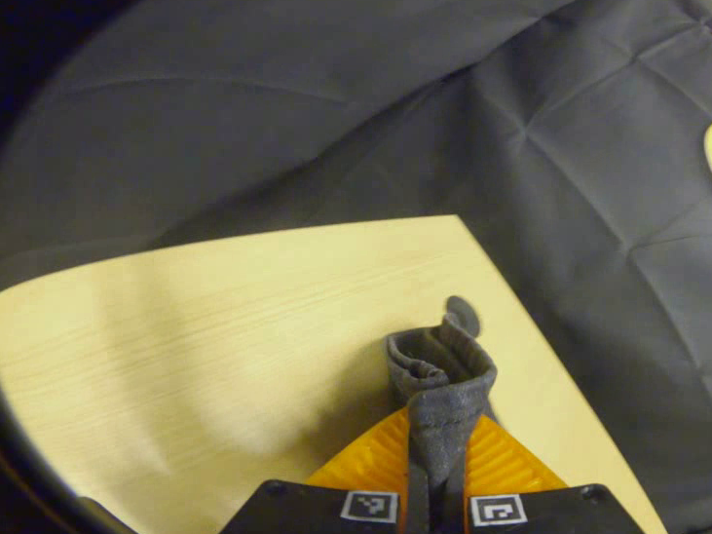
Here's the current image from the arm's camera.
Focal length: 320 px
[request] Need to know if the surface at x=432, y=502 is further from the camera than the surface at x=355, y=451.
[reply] No
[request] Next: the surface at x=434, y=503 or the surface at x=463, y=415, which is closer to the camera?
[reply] The surface at x=434, y=503
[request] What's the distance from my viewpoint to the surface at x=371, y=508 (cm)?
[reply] 5.5 cm
